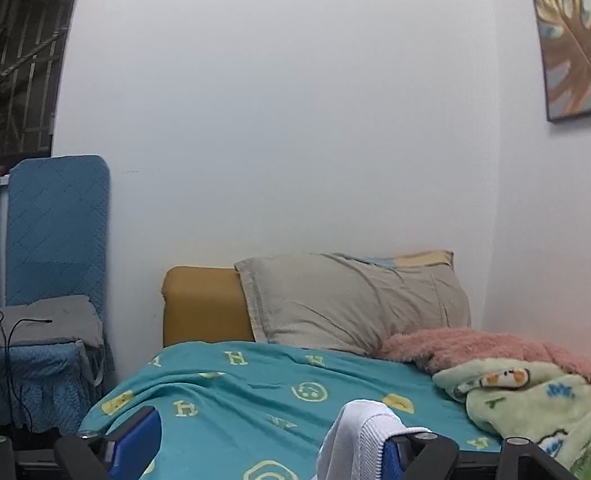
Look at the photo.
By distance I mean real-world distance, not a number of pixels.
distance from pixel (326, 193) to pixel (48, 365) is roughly 3.2 ft
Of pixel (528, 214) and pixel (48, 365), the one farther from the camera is pixel (528, 214).
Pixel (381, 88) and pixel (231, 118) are 1.7 ft apart.
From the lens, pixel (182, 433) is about 2.0 ft away.
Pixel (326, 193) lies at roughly 4.6 ft from the camera.
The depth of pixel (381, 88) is 4.6 ft.
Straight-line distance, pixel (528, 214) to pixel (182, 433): 4.1 ft.
